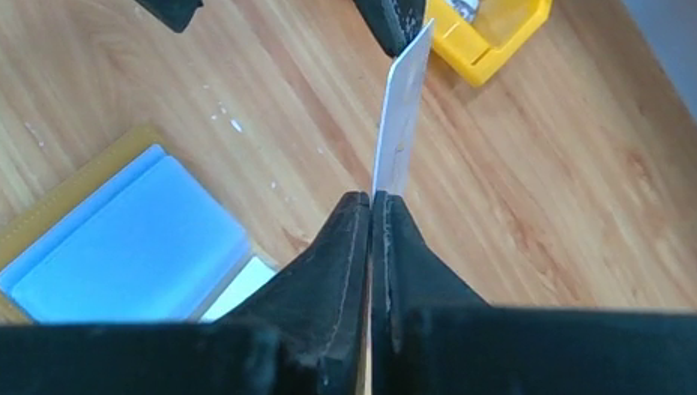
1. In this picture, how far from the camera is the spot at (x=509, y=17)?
~18 in
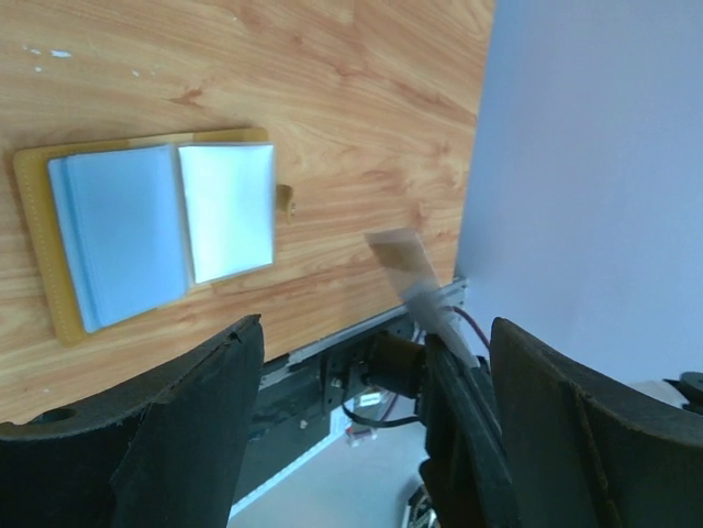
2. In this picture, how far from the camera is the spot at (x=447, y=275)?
~29 in
